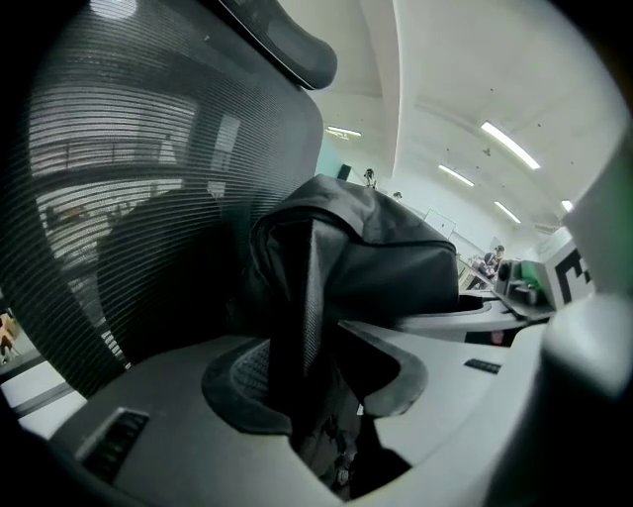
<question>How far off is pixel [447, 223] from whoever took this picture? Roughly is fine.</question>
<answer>Approximately 418 cm.</answer>
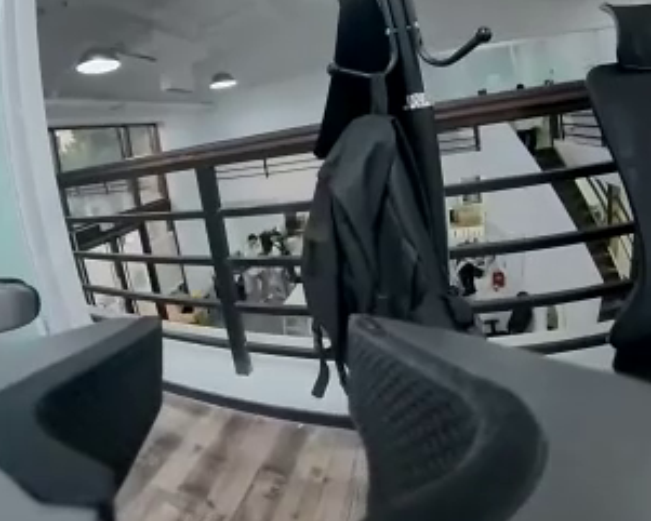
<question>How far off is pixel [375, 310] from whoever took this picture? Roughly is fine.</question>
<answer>Approximately 48 cm.</answer>
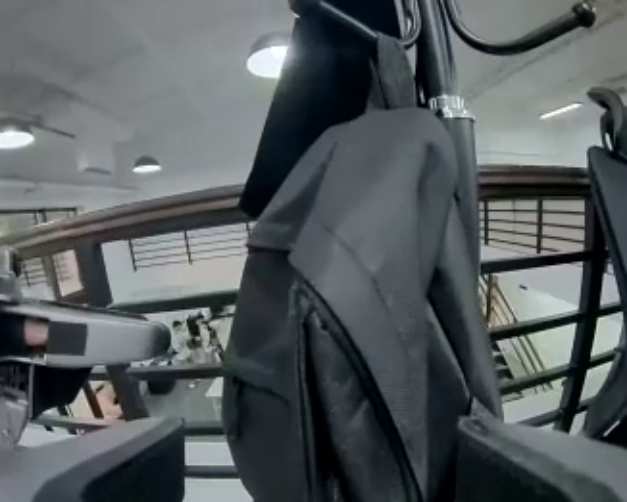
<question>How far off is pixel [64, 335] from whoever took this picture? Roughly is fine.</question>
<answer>Approximately 14 cm.</answer>
